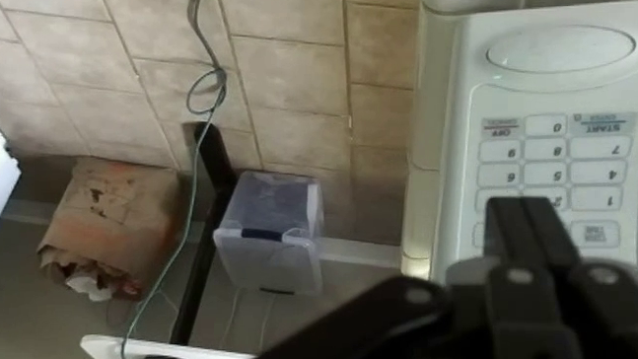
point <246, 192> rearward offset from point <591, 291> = 231.3 centimetres
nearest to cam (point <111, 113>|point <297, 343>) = Point <297, 343>
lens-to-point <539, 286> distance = 12.1 centimetres
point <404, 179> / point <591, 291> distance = 221.3 centimetres
